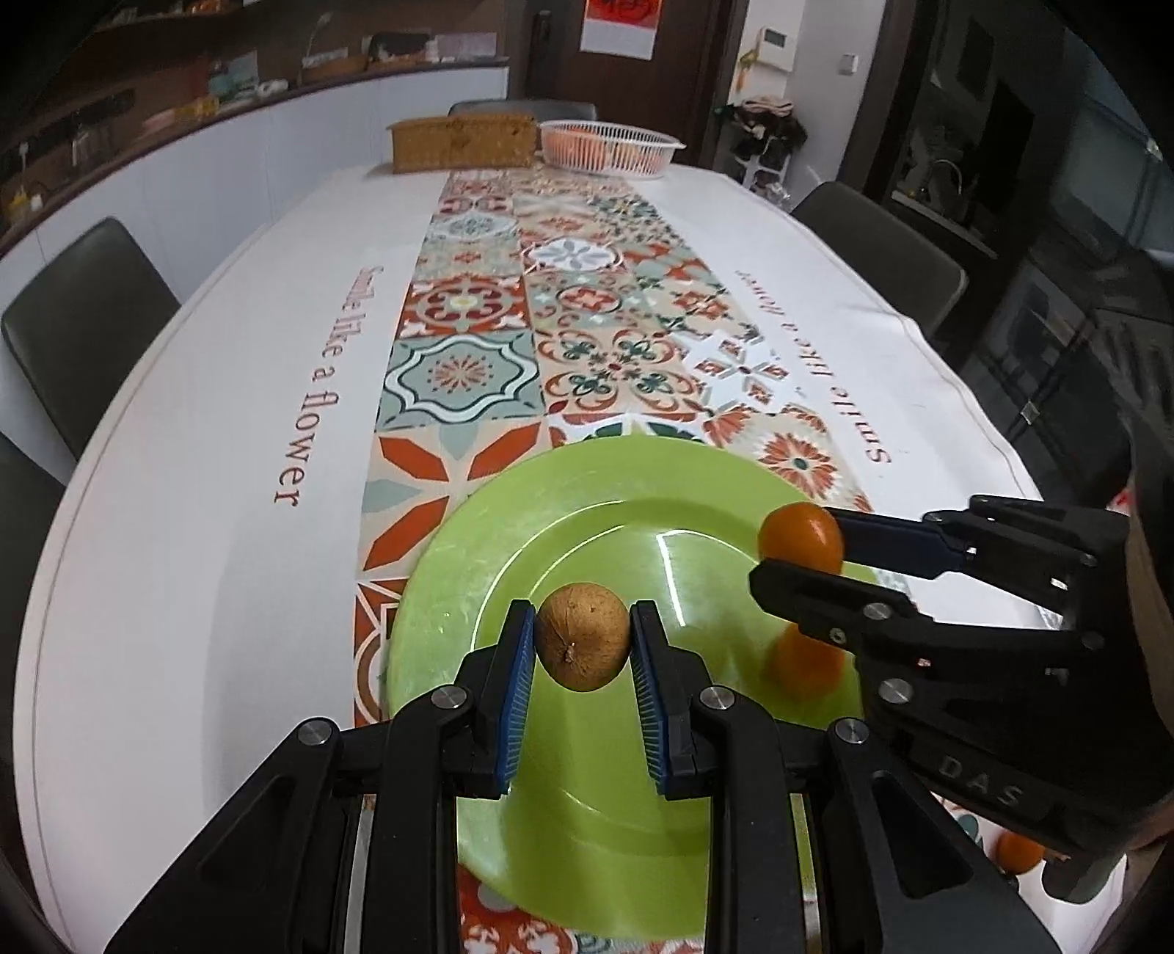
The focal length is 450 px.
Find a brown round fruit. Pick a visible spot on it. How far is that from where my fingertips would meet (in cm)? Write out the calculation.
Where the fingertips would meet: pixel (581, 616), depth ≈ 13.1 cm
Brown round fruit: pixel (580, 641), depth ≈ 10.6 cm
Forward = object depth - fingertip depth = 10.6 - 13.1 = -2.5 cm
Right of the fingertips ≈ 0.0 cm
Down from the fingertips ≈ 0.0 cm
Distance = √(forward² + right² + down²) = √((-2.5)² + 0.0² + 0.0²) = 2.5 cm
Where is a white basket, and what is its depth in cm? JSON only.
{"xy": [572, 144], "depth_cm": 59.1}
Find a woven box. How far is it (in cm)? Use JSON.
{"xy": [478, 140], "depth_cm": 56.5}
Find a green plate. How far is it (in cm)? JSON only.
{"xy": [650, 518], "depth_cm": 20.5}
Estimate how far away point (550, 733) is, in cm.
14.8
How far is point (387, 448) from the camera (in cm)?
22.6
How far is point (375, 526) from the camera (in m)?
0.198
